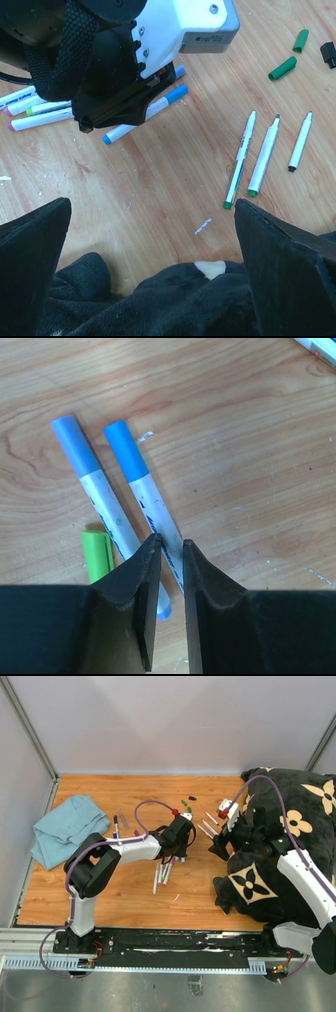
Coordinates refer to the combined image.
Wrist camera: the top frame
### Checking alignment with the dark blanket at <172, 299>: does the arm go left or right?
Going by the photo, right.

